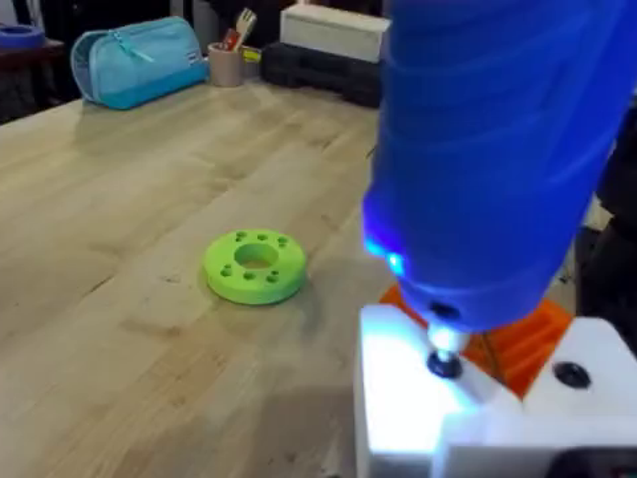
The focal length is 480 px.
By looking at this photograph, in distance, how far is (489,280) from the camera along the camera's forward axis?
0.310 feet

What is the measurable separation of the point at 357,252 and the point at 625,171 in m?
0.244

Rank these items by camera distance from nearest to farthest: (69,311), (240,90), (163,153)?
(69,311) < (163,153) < (240,90)

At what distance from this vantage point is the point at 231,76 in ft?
2.761

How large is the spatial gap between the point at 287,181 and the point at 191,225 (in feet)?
0.466

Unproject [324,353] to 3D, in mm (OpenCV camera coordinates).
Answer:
(5, 89, 374)

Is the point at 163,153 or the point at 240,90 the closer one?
the point at 163,153

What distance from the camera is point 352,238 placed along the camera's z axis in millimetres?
506

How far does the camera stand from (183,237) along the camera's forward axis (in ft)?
1.573

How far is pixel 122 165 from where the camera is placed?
0.584 metres

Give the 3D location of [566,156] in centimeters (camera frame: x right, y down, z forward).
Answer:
(4.1, -1.4, 7.8)

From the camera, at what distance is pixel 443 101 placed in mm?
77

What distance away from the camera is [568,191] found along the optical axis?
0.084m

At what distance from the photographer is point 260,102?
801 millimetres

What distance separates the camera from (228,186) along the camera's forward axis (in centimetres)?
56.8

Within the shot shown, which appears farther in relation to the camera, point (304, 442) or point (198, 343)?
point (198, 343)

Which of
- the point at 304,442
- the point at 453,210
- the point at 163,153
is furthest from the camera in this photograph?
the point at 163,153

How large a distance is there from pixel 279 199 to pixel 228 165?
100 mm

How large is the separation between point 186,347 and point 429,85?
330mm

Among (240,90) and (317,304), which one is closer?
(317,304)

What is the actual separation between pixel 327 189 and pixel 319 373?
0.279 metres

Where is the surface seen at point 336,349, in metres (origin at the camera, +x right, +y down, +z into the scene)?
(0.014, 0.087, 0.378)

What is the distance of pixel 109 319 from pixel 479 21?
37.6 centimetres
